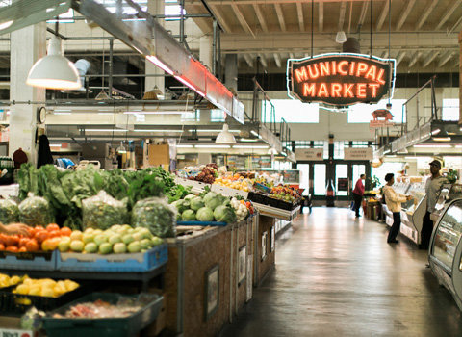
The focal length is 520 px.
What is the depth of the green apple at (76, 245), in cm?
333.2
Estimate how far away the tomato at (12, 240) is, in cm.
348.0
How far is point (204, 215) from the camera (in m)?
5.16
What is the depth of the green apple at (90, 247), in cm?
330.3
